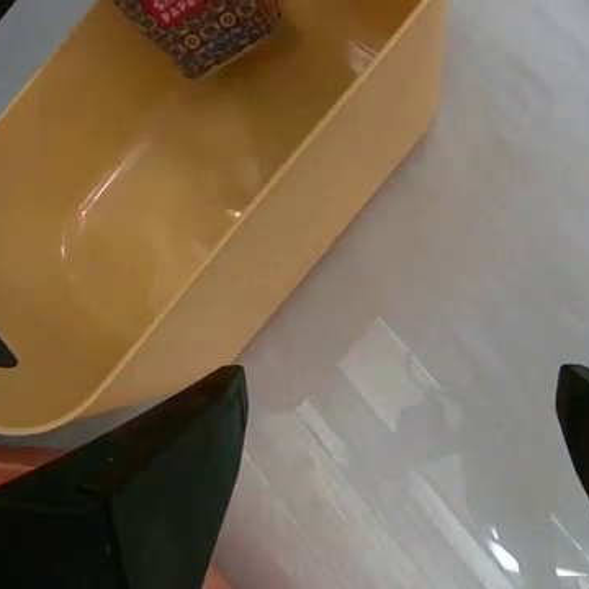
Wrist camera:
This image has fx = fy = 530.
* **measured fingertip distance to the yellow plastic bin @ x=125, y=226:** 289 mm.
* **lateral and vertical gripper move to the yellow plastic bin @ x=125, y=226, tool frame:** Left by 159 mm, then down by 23 mm.
